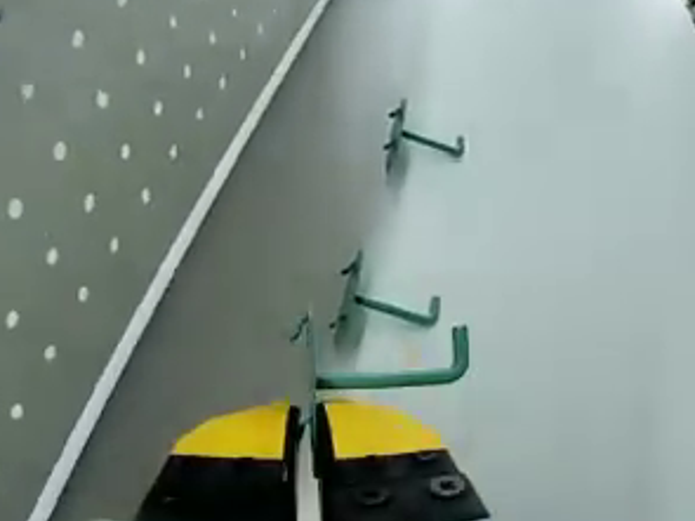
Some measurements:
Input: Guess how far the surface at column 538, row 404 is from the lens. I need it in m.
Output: 0.20
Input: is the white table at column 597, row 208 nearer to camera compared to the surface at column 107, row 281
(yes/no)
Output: no
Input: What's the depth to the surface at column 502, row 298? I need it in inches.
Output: 9
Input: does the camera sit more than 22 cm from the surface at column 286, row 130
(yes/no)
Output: yes
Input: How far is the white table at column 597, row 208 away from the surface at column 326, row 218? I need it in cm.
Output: 15
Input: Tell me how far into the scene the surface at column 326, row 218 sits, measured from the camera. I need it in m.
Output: 0.25
